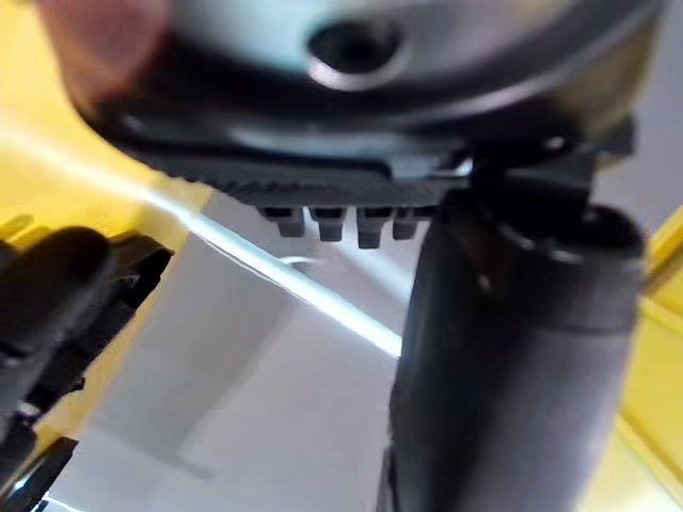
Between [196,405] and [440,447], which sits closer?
[440,447]

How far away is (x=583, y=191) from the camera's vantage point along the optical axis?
5.2 centimetres

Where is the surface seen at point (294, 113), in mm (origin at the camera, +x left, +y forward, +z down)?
(10, 51, -25)

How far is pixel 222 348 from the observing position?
2.337 ft

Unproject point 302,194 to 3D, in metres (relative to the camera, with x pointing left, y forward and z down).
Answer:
(0.012, 0.069, -0.017)

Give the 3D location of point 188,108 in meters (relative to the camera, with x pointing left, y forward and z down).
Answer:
(0.026, 0.050, -0.026)

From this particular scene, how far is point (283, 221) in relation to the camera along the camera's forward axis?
0.366ft

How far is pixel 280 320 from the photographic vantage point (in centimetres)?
70.3

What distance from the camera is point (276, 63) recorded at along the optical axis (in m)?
0.047

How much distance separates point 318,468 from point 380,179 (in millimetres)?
851

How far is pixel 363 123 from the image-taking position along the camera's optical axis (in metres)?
0.051

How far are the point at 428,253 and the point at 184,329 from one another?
760mm

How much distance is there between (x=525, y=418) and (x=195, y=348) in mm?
778

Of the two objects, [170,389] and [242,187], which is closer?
[242,187]

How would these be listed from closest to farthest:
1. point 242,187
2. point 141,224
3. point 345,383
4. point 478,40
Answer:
point 478,40 → point 242,187 → point 141,224 → point 345,383

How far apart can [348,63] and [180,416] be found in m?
0.881

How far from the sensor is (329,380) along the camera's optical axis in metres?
0.719

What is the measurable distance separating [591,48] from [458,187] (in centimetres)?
2.6

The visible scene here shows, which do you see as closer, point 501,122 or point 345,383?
point 501,122

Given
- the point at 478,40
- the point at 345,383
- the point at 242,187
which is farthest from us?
the point at 345,383

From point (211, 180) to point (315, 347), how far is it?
2.205ft

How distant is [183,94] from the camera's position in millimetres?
49

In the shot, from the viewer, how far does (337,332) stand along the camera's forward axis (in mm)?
702
